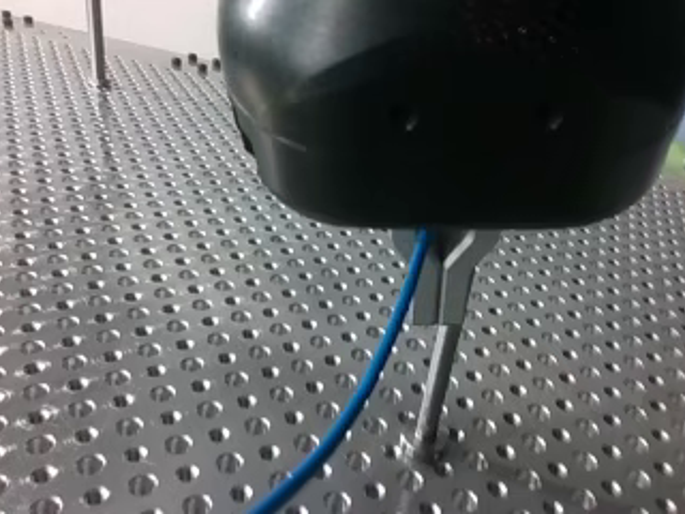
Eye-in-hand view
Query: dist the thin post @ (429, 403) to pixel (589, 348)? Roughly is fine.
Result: approx. 12 centimetres
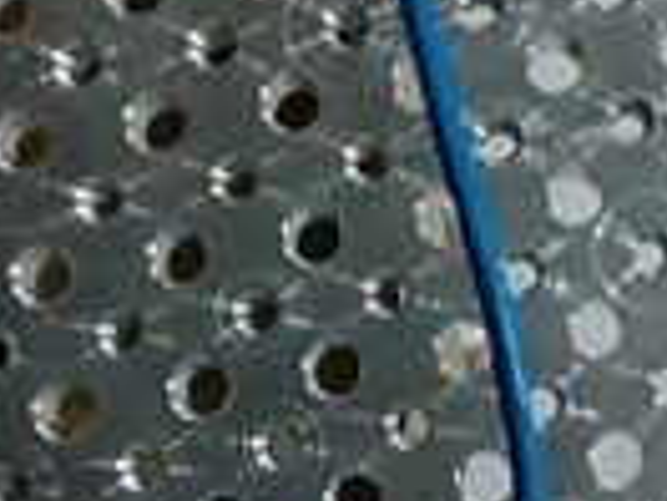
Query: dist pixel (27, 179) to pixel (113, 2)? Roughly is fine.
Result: approx. 3 centimetres
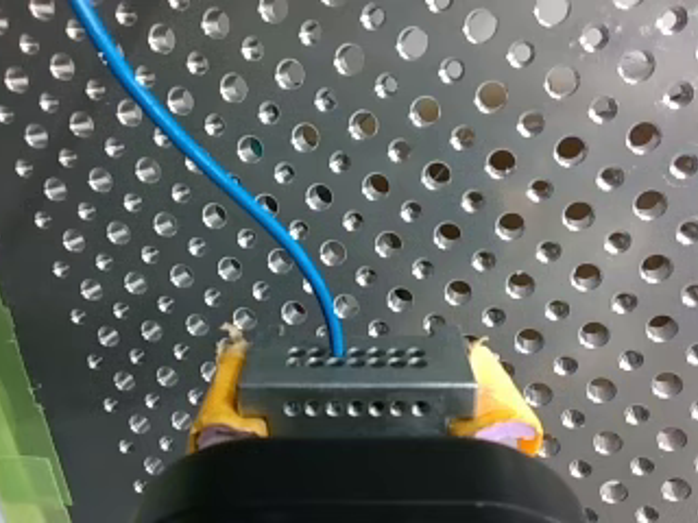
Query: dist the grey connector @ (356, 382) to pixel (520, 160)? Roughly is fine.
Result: approx. 12 centimetres
